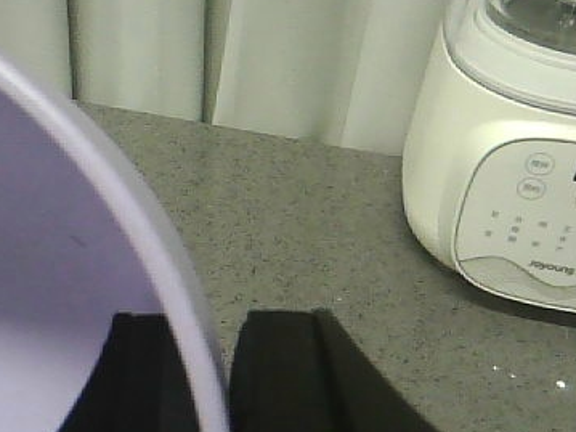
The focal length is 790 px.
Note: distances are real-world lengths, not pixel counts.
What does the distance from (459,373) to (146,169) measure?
1.009 ft

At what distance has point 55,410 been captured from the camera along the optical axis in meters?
0.159

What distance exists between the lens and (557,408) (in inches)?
21.07

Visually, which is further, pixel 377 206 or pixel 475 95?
pixel 377 206

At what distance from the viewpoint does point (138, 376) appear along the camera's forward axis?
97 millimetres

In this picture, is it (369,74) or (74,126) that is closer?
(74,126)

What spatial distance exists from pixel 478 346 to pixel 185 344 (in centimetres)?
50.5

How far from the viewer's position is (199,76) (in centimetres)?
73.0

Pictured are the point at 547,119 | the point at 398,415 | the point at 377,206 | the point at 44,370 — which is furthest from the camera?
the point at 377,206

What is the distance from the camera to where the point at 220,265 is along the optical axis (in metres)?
0.602

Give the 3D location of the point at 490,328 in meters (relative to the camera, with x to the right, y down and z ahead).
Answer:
(0.141, 0.078, 0.583)

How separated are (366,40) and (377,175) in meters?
0.120

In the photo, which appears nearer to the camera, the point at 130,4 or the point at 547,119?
the point at 547,119

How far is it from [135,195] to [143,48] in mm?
656

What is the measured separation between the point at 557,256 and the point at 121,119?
1.334 feet

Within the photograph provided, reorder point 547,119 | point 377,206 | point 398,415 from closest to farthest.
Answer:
point 398,415 < point 547,119 < point 377,206

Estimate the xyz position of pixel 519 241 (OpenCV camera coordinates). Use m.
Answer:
(0.153, 0.016, 0.549)

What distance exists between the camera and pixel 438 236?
58.3 centimetres

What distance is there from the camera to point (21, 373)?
0.522 feet

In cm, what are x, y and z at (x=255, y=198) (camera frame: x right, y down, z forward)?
(-2.7, -1.5, 67.1)

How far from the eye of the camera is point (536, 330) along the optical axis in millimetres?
589

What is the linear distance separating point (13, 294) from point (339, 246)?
491 millimetres

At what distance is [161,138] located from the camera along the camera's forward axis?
726 millimetres
